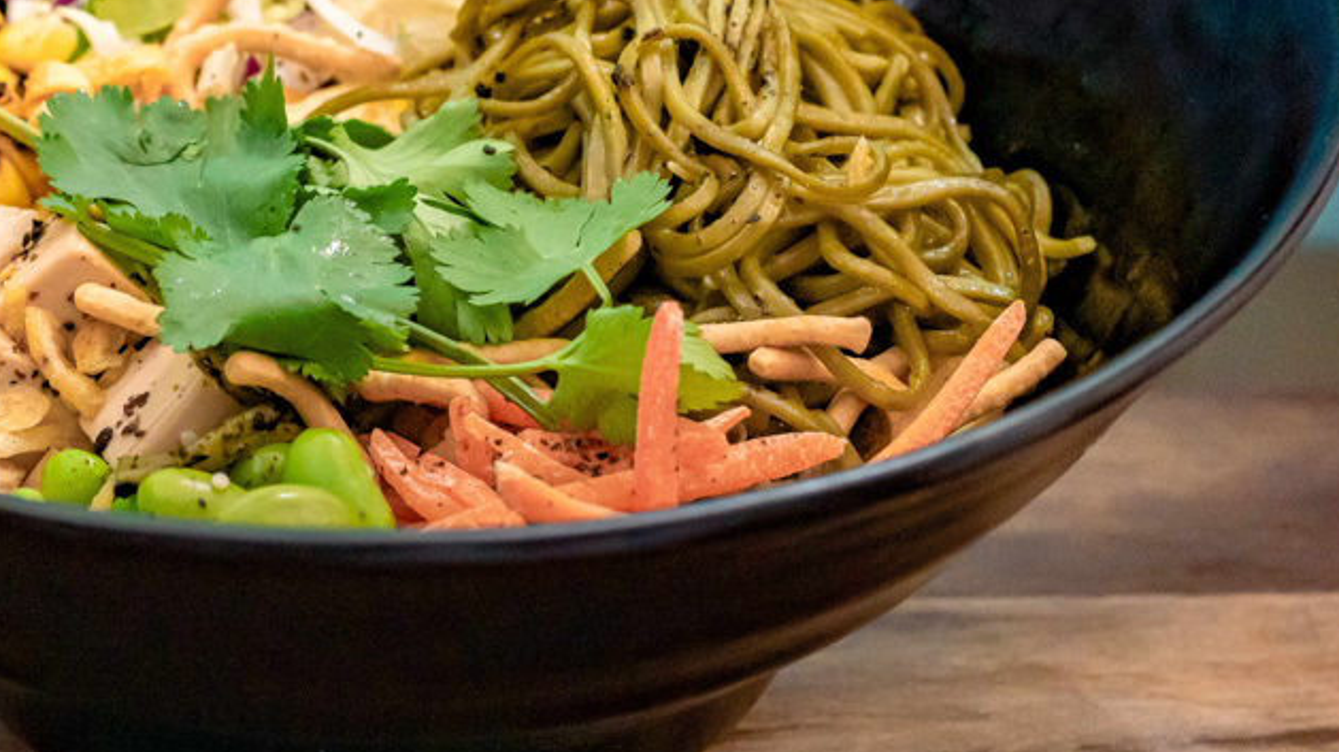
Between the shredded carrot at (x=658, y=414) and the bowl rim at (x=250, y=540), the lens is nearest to the bowl rim.
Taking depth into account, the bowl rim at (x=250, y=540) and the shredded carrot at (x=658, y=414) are 6.1 cm apart.
